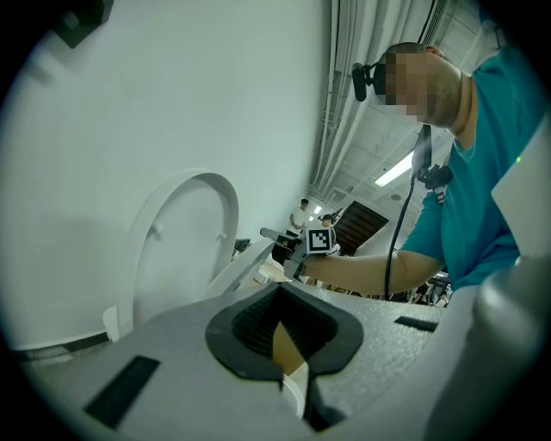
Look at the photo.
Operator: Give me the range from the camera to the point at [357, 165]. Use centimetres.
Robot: roughly 231.4 centimetres
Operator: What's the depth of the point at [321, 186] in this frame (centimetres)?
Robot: roughly 334.5 centimetres
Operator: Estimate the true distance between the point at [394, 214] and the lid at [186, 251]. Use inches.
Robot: roughly 163.3 inches
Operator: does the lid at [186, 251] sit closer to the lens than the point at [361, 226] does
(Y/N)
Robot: Y
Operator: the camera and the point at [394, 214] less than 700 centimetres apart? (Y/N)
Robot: Y
